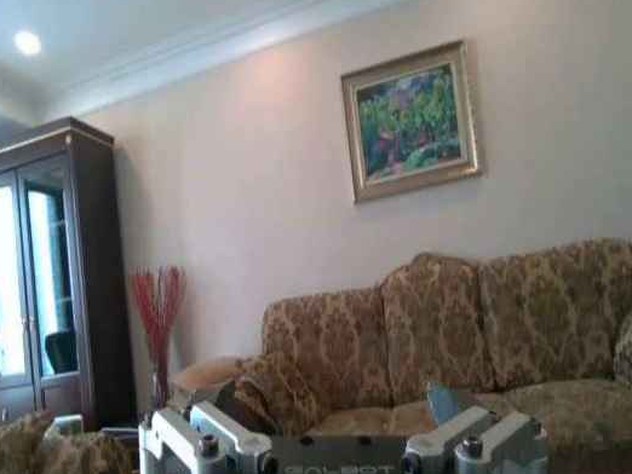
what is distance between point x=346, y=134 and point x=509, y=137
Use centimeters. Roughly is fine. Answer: approx 96 cm
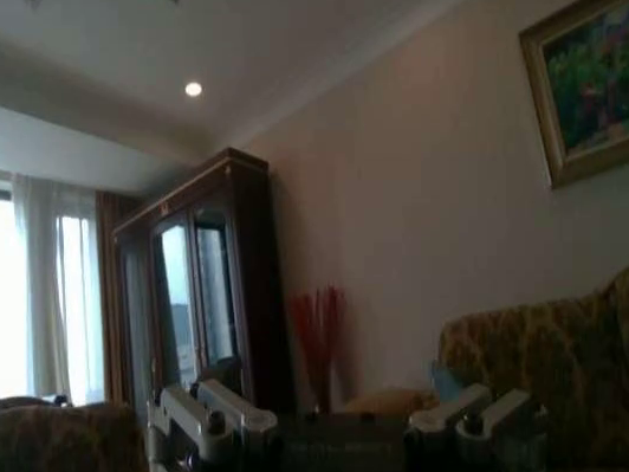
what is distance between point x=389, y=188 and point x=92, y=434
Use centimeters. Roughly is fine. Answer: approx 180 cm
